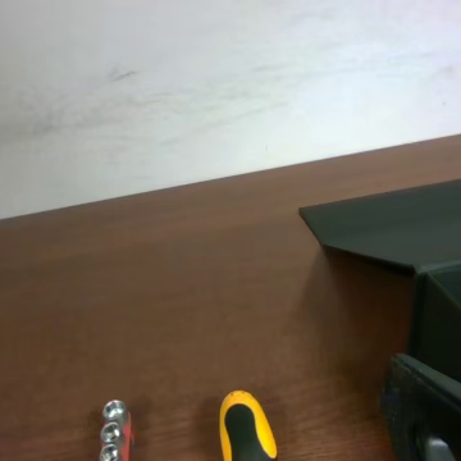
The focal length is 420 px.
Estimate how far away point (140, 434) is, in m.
0.277
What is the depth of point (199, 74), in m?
0.560
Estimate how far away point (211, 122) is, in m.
0.592
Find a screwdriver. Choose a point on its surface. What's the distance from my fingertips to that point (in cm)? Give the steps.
Where the fingertips would meet: pixel (183, 378), depth ≈ 9.5 cm
Screwdriver: pixel (246, 437), depth ≈ 23.1 cm
Ahead = object depth − fingertip depth = 23.1 − 9.5 = 13.6 cm
Right of the fingertips ≈ 3.4 cm
Down from the fingertips ≈ 8.1 cm
Distance = √(ahead² + right² + down²) = √(13.6² + 3.4² + 8.1²) = 16.2 cm
